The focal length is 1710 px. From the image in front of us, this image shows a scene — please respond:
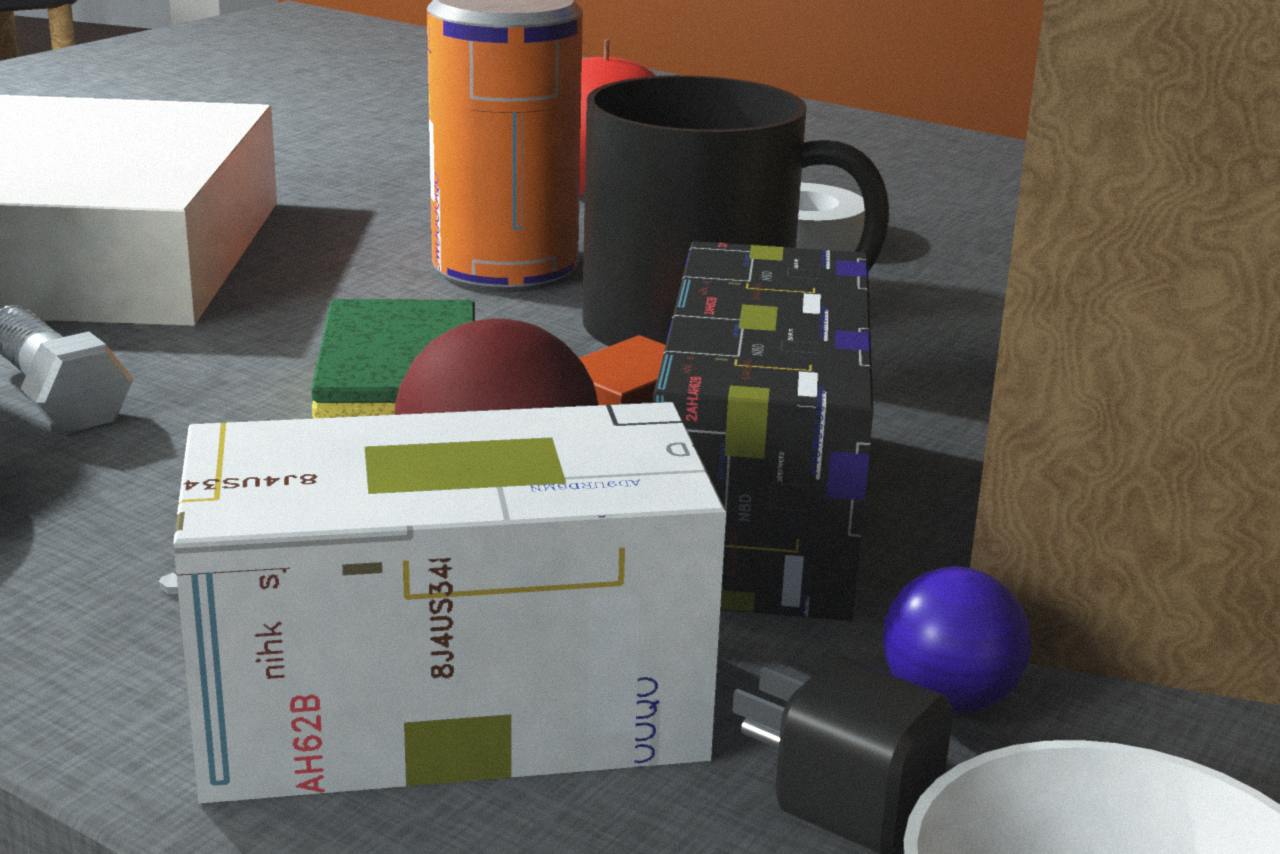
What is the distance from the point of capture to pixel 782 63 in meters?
1.08

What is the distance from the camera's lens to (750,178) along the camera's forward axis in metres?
0.66

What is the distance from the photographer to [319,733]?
1.384 feet

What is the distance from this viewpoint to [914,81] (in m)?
1.03

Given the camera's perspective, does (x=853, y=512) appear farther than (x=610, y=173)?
No

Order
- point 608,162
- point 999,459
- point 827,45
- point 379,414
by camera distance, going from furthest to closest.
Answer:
point 827,45
point 608,162
point 379,414
point 999,459

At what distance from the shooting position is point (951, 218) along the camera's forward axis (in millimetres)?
869

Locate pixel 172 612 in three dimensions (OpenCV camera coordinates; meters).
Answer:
(-0.138, 0.055, 0.506)

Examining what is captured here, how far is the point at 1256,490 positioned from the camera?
457 mm

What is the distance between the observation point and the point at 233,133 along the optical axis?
0.79m

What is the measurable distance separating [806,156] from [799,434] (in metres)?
0.23

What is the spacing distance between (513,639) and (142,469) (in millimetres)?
222

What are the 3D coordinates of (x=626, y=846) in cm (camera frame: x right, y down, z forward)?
(-0.3, 10.2, 41.6)

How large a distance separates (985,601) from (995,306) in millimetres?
327

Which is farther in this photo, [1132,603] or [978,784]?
[1132,603]

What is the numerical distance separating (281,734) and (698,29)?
77.3 cm

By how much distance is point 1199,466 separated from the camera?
1.503 feet
